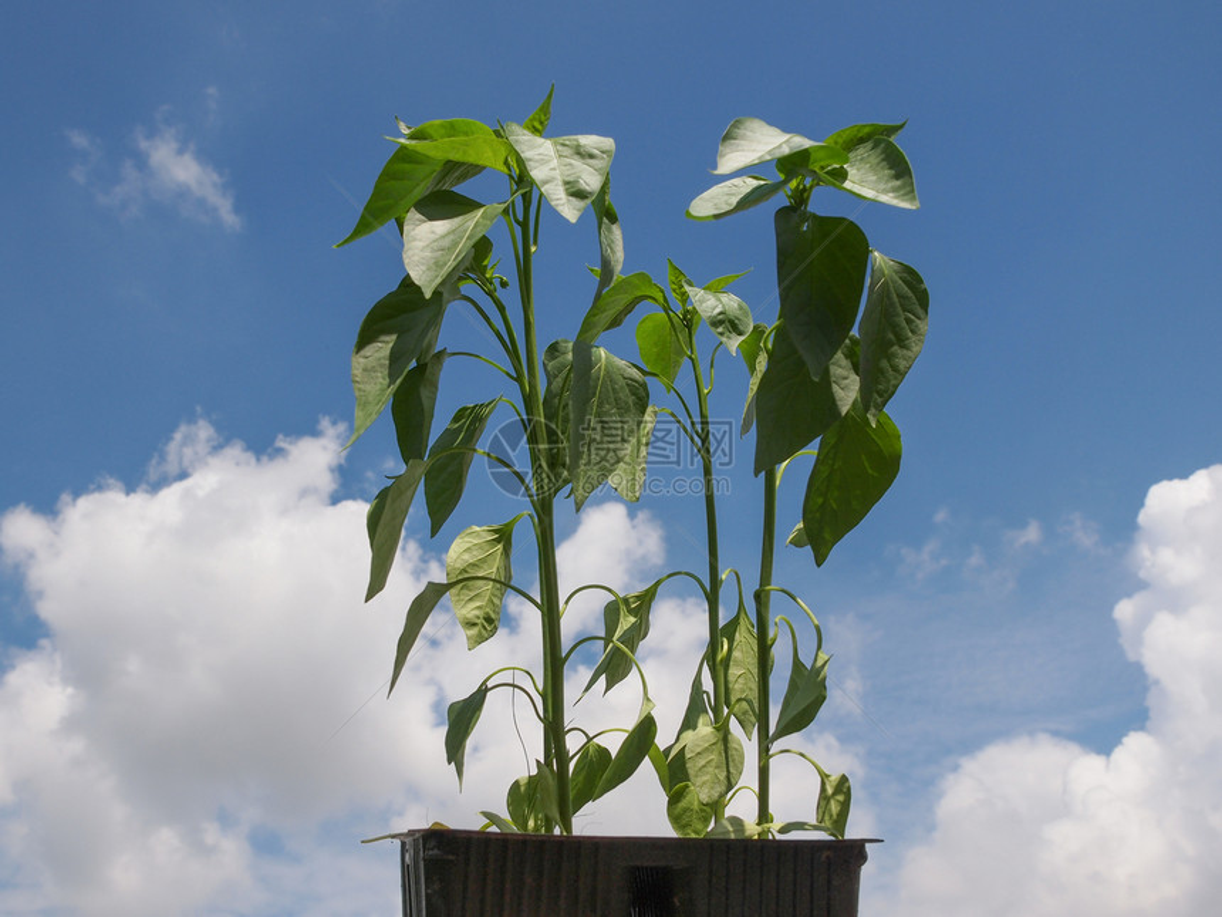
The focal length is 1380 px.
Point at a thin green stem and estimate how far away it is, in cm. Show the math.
Position in the image: (544, 523)
Edge pixels: (522, 199), (561, 830)
Size in the image = √((561 - 522)² + (830 - 199)²) = 632 px
True size ≈ 24.8 cm
Depth = focal length · true size / size in the image = 1380 · 24.8 / 632 = 54.2 cm
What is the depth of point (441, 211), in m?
0.52
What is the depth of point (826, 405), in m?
0.51
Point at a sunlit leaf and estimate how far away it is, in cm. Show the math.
Position in the image: (849, 478)
Edge pixels: (814, 560), (881, 413)
Size in the image = √((881 - 814)² + (560 - 413)²) = 162 px
True size ≈ 6.5 cm
Depth = focal length · true size / size in the image = 1380 · 6.5 / 162 = 55.4 cm
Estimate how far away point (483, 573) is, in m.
0.60
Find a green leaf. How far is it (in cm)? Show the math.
Position in the image: (391, 347)
Edge pixels: (348, 444), (419, 287)
Size in the image = √((419 - 348)² + (444 - 287)²) = 172 px
True size ≈ 6.4 cm
Depth = focal length · true size / size in the image = 1380 · 6.4 / 172 = 51.3 cm
